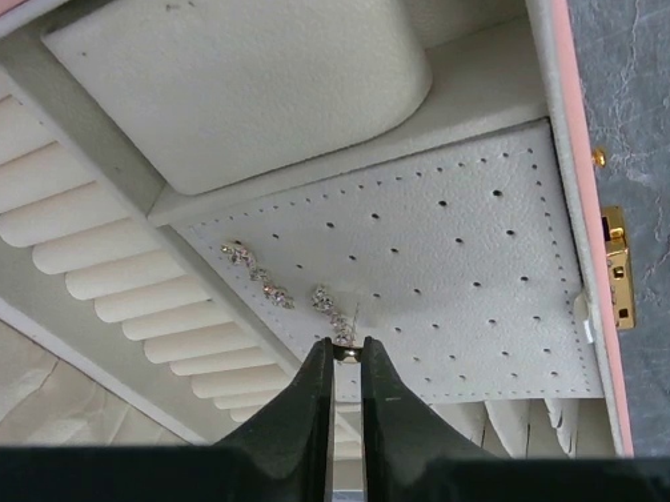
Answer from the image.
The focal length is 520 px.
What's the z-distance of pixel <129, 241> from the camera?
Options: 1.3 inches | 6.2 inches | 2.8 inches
6.2 inches
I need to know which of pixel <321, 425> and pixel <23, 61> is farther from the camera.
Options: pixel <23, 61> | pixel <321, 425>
pixel <23, 61>
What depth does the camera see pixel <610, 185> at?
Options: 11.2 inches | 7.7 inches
7.7 inches
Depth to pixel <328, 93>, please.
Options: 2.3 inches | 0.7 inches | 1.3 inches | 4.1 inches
4.1 inches
